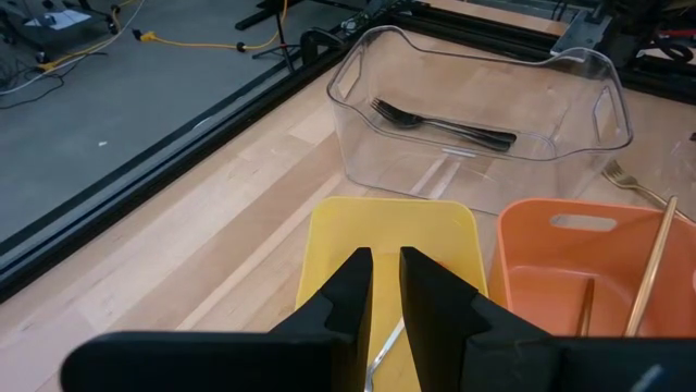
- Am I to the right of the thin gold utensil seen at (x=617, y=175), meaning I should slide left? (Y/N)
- N.
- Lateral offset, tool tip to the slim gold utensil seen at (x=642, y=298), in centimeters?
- Right by 18.2 cm.
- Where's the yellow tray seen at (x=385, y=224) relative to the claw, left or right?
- Right.
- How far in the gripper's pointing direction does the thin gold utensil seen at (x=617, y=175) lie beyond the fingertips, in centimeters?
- 27.3 cm.
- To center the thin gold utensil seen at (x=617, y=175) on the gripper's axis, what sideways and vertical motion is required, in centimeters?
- Right by 28.0 cm, down by 5.0 cm.
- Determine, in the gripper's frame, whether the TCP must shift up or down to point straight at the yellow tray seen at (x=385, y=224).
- Down.
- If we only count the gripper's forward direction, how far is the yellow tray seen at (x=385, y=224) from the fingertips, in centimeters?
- 18.2 cm.
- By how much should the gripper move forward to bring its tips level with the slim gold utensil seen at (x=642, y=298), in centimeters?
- 9.9 cm.
